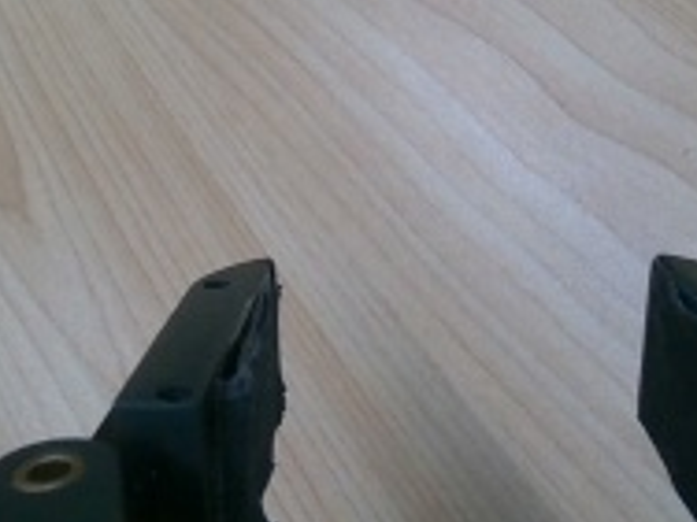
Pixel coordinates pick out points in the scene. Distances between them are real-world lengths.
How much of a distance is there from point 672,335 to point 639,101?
0.310 feet

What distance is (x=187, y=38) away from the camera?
0.644 feet

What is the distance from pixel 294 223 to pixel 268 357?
79 millimetres

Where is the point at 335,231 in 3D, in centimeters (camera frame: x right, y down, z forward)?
(-0.2, -0.6, 16.7)

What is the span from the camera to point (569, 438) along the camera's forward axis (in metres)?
0.14

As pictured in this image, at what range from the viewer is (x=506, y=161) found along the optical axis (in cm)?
16.8

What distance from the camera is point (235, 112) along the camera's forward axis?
18.4 cm

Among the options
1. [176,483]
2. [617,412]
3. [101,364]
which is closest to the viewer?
[176,483]

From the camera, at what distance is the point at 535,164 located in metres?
0.17

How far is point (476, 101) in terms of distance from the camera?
6.90 inches

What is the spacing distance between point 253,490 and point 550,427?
77mm

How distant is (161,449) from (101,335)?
0.10 metres

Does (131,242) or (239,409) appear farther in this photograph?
(131,242)

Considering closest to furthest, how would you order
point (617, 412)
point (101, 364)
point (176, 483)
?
point (176, 483), point (617, 412), point (101, 364)

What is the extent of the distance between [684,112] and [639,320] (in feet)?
0.16

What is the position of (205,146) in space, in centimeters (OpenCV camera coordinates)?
(-3.1, -2.6, 18.1)

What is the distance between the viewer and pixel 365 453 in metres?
0.15

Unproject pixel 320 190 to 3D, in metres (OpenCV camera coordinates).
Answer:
(-0.006, -0.015, 0.172)

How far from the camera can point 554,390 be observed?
145 millimetres

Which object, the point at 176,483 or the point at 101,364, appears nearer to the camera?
the point at 176,483

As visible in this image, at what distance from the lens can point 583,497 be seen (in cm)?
13.6

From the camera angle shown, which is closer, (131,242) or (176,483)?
(176,483)
